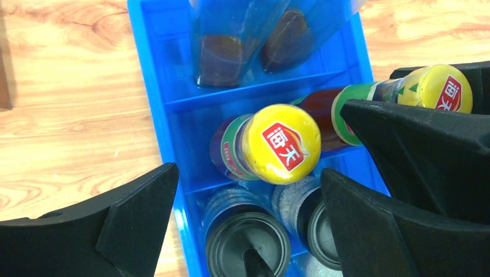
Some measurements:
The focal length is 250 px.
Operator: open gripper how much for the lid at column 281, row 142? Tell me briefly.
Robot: Approximately 0.032m.
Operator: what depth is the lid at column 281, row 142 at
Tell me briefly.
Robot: 0.097m.
